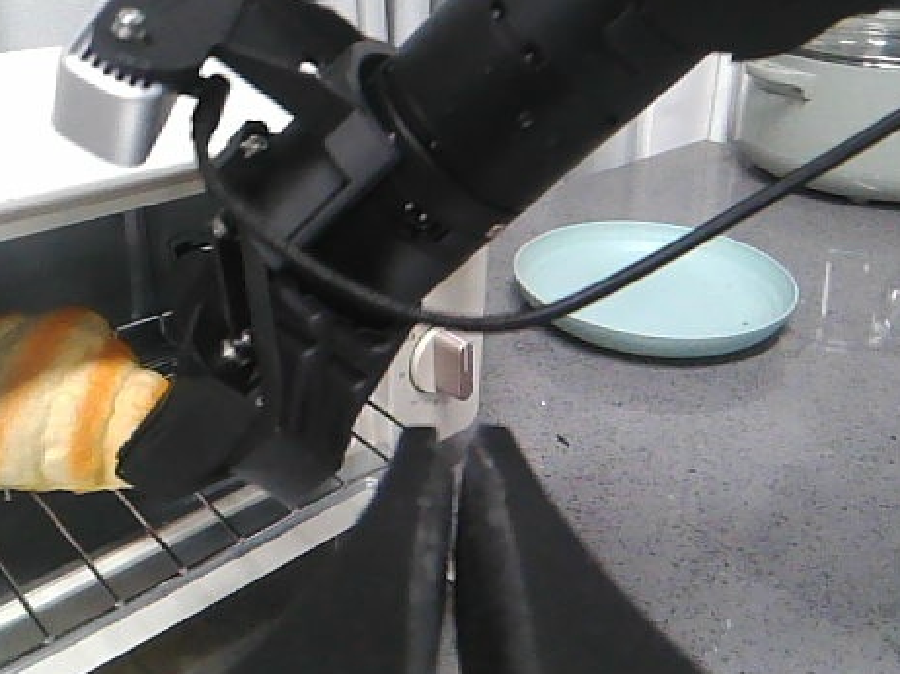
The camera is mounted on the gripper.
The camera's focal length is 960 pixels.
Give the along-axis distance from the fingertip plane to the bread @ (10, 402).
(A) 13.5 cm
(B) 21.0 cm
B

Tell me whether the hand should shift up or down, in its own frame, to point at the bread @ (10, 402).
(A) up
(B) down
B

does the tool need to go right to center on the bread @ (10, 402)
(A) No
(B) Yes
A

